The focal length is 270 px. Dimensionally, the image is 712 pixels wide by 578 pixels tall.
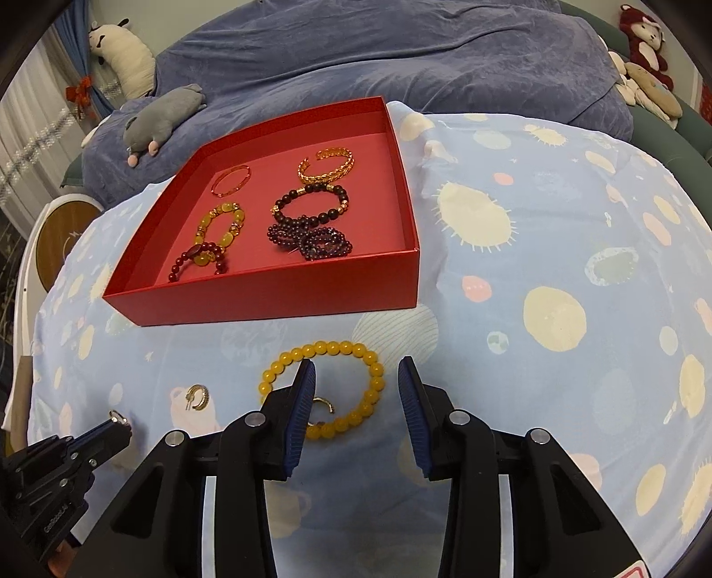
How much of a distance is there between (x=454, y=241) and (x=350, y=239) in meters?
0.07

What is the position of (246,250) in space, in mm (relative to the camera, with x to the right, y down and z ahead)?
(-91, -40, 213)

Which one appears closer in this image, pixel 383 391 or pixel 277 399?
pixel 277 399

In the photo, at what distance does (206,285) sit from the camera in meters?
0.14

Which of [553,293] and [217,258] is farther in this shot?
[217,258]

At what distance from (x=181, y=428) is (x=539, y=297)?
0.804ft

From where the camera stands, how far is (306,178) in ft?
0.79

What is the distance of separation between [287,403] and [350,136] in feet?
0.99

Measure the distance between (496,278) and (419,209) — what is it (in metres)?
0.07

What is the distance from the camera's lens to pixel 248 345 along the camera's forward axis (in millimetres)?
164

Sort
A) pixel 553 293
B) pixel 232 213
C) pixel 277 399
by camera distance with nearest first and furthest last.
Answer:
pixel 277 399, pixel 553 293, pixel 232 213

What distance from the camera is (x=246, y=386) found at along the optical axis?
150 millimetres

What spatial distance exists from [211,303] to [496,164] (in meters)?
0.28

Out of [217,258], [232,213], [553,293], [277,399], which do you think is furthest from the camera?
[232,213]

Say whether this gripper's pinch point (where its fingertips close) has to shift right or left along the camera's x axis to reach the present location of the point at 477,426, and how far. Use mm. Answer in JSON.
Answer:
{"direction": "right", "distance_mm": 36}

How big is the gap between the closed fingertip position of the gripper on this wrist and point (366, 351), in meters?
0.02

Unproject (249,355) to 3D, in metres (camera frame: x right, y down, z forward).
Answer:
(-0.068, 0.035, 0.161)

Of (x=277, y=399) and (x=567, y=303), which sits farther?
(x=567, y=303)

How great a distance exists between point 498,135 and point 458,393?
30.0 cm

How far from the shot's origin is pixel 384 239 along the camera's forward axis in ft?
0.62

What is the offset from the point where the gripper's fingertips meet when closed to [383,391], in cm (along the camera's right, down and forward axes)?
(1.2, 1.1, 0.7)

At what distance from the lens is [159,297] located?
0.15 m

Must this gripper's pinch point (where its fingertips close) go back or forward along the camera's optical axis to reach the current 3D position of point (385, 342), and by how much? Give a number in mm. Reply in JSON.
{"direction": "forward", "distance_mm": 21}

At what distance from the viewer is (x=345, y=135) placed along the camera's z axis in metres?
0.28

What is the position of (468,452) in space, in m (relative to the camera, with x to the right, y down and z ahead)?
(0.030, 0.042, 0.062)

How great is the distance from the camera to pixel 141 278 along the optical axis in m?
0.20

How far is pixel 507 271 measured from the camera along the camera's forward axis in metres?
0.16
